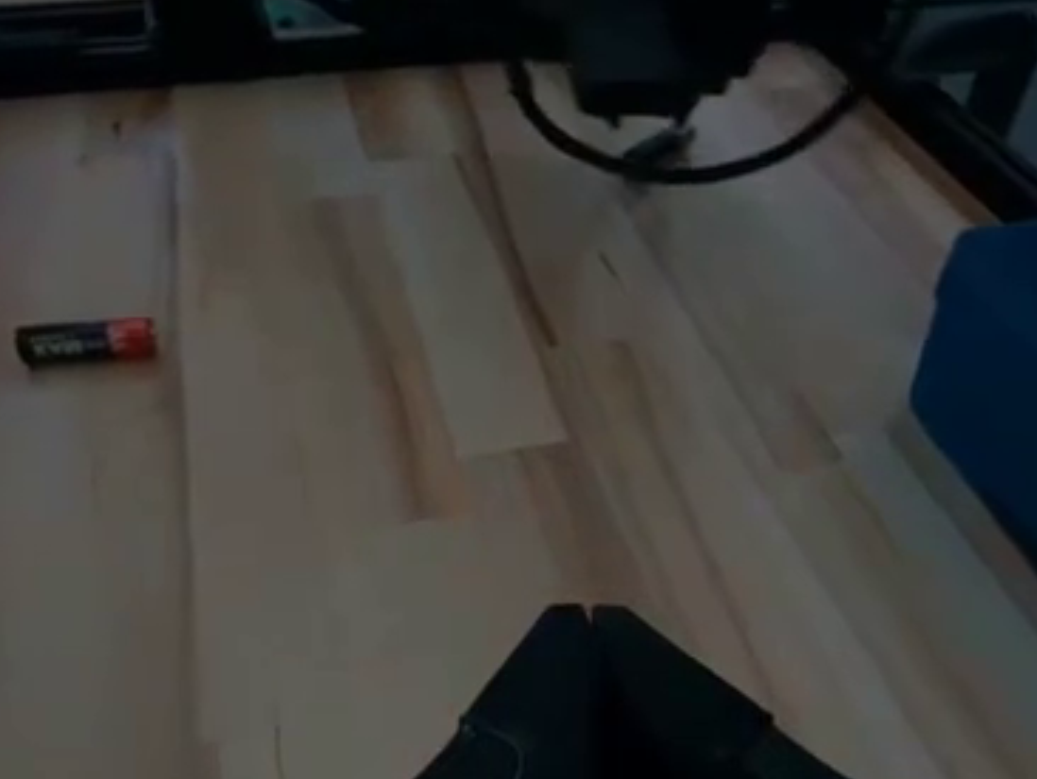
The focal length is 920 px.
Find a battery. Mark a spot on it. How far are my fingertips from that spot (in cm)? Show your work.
Where the fingertips would meet: at (584, 652), depth ≈ 10.9 cm
Battery: at (94, 341), depth ≈ 34.9 cm
Ahead = object depth - fingertip depth = 34.9 - 10.9 = 24.0 cm
Right of the fingertips ≈ -16.3 cm
Down from the fingertips ≈ -7.7 cm
Straight-line distance = √(ahead² + right² + down²) = √(24.0² + (-16.3)² + (-7.7)²) = 30.0 cm
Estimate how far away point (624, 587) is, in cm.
29.4
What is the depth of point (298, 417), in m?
0.340
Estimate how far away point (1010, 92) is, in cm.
52.1
